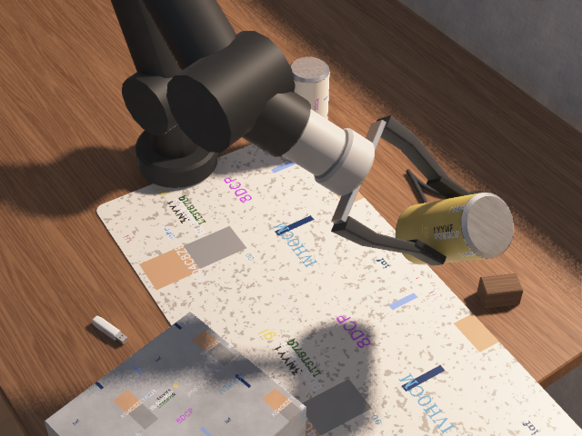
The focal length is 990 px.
more distant: the block @ (499, 291) or the can @ (459, 227): the block
depth at the plug @ (109, 330): 111.6 cm
point (255, 374) or point (478, 190) in front: point (255, 374)
true distance point (460, 283) to the plug @ (109, 330): 41.5 cm
point (460, 283) depth: 117.9 cm
